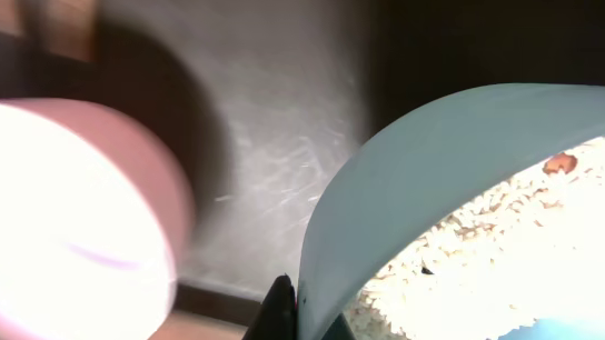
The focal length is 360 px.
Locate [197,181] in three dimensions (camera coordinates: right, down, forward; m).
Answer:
(-0.052, 0.006, 0.177)

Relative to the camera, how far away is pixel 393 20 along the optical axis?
134 mm

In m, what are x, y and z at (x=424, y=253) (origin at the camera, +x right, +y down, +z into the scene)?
(0.037, 0.026, 0.111)

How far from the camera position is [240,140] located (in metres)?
0.164

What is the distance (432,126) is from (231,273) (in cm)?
15.2

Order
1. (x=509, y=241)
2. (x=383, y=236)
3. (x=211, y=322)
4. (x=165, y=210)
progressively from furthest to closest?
(x=211, y=322) → (x=165, y=210) → (x=509, y=241) → (x=383, y=236)

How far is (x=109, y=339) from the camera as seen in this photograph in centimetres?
17.1

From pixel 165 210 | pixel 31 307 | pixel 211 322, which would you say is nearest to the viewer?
pixel 165 210

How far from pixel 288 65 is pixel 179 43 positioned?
47 millimetres

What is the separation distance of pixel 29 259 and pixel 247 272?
0.115 metres

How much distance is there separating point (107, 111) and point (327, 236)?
127 mm

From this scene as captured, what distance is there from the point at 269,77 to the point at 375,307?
97 millimetres

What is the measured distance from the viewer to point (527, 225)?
109mm

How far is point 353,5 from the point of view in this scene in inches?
5.26

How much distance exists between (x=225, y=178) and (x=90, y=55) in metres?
0.081

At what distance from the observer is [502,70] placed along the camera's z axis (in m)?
0.134

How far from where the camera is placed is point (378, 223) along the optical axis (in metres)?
0.067

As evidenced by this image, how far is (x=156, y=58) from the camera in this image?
154 millimetres

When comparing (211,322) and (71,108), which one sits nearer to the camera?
(71,108)

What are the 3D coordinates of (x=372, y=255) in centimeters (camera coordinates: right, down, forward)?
(1.2, 1.5, 6.2)

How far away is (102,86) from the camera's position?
16.4 centimetres

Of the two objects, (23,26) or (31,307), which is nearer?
(23,26)

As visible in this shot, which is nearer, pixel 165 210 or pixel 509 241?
pixel 509 241
